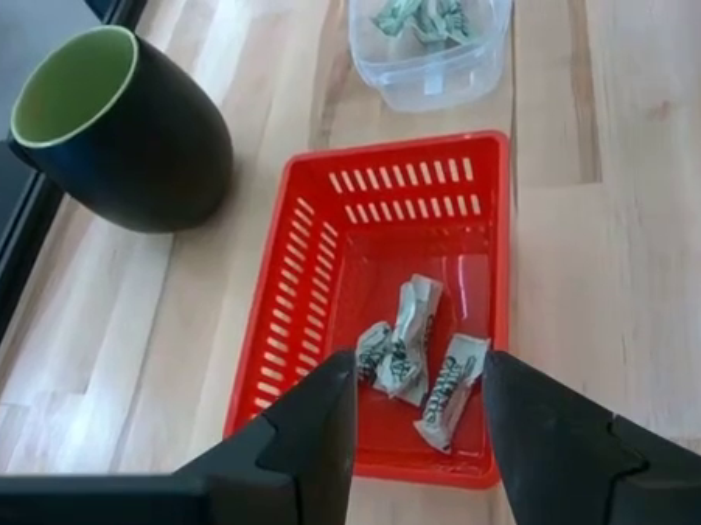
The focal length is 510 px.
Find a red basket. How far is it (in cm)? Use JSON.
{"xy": [390, 208], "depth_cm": 27.4}
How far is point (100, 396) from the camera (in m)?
0.308
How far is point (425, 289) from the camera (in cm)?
25.1
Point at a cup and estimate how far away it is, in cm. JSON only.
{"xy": [120, 132], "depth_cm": 25.9}
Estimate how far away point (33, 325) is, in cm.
35.5
